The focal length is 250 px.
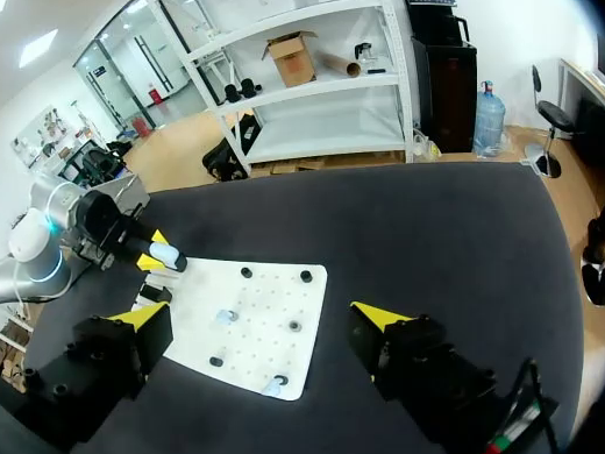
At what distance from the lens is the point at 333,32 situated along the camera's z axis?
119.9 cm

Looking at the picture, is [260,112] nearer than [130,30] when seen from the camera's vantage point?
Yes

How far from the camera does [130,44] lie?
2.26 meters

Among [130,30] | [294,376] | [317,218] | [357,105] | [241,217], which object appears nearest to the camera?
[294,376]

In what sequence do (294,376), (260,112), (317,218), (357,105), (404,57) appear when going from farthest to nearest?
(260,112), (357,105), (404,57), (317,218), (294,376)

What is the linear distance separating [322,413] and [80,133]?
4.62 metres

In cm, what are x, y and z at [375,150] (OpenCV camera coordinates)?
(45.2, -45.6, 140.7)

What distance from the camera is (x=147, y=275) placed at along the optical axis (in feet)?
1.20

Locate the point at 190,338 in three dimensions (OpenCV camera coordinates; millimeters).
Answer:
(-140, 146, 270)

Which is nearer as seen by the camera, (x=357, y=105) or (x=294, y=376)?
(x=294, y=376)

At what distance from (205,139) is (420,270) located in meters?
2.79

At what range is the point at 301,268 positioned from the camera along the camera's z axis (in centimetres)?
30.1

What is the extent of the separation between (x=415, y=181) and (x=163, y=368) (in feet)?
1.47

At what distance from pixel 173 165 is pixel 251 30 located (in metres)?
1.86

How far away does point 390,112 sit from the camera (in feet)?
5.09

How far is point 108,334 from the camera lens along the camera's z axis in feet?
0.18

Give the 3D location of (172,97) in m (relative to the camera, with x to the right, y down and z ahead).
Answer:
(-2.037, -2.130, 3.185)

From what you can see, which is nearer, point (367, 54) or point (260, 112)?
point (367, 54)

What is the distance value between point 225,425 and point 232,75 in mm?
1878

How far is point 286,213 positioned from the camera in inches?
14.71

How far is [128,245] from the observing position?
12.82 inches

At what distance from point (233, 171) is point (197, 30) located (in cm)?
187.8

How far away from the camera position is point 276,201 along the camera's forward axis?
0.40 meters
